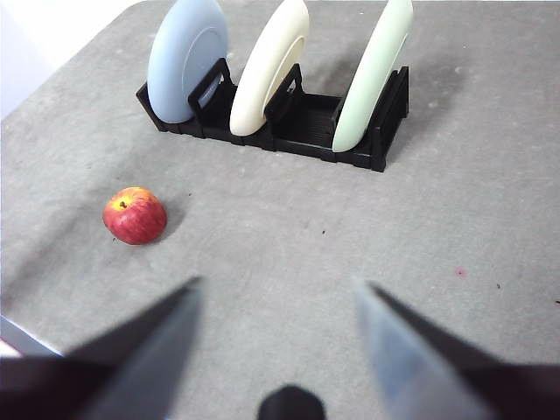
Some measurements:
[request] If I'm looking through this camera, how far away is the apple at pixel <136, 216>? In m, please. Tell me briefly.
[reply] It's roughly 0.499 m from the lens.
[request] I want the one farther from the camera, the yellow plate at pixel <272, 66> or the spot at pixel <38, 300>. Tell me briefly.
[reply] That would be the spot at pixel <38, 300>.
[request] From the camera's point of view, which is nearer: the spot at pixel <233, 71> or the rack at pixel <289, 122>? Tell me briefly.
[reply] The closer one is the rack at pixel <289, 122>.
[request] which of the spot at pixel <323, 151> and the spot at pixel <451, 408> does the camera see from farther away
Tell me briefly.
[reply] That would be the spot at pixel <323, 151>.
